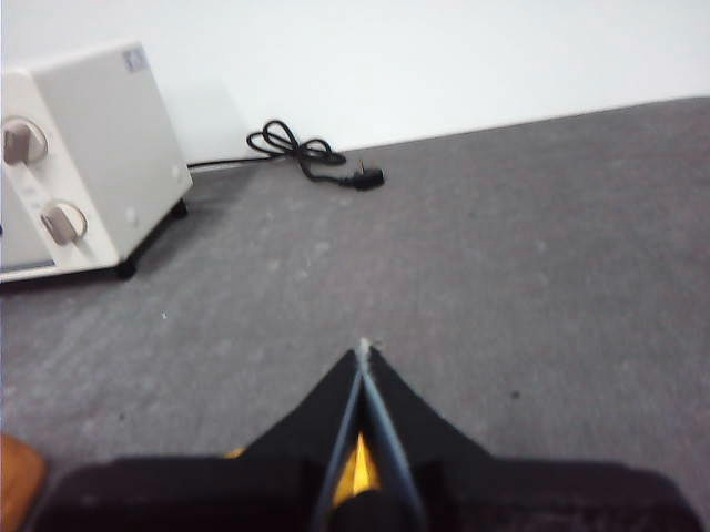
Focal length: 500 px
camera distance difference the surface at 314,122 vs the surface at 594,246 (millimeters)	332
the surface at 14,431 or the surface at 403,28 in front	surface at 14,431
range the surface at 403,28 to the surface at 594,246 (millimeters)	423
the surface at 503,361/the surface at 163,40 farther from lens	surface at 163,40
the surface at 691,297 depth estimate (millimeters)	335
spatial distance the surface at 503,361 to the surface at 14,431 (millimeters)	321
